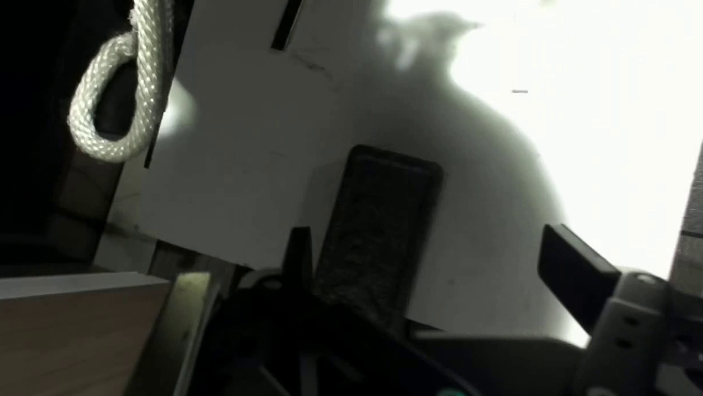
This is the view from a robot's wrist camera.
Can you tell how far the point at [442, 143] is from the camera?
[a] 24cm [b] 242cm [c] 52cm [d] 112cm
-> a
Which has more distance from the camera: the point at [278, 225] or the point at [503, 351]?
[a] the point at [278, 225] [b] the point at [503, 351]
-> a
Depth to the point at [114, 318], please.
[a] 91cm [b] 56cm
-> a
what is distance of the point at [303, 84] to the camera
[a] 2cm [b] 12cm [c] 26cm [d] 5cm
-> c
